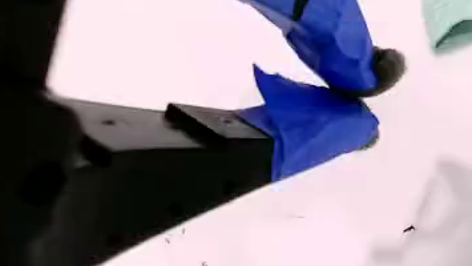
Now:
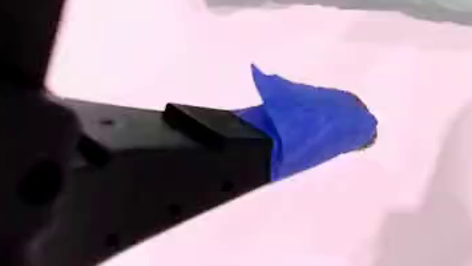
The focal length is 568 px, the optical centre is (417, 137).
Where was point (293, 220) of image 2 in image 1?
[414, 143]
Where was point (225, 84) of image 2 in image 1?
out of view
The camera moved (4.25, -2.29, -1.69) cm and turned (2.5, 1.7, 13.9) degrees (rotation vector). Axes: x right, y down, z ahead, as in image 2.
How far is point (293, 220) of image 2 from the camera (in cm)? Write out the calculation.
Match in image 1: (414, 143)
Lens distortion: too large to triangulate
Depth by eye ≈ 22.0 cm
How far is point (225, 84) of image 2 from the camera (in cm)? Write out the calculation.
Match in image 1: out of view, so can't triangulate
Depth by eye ≈ 24.4 cm
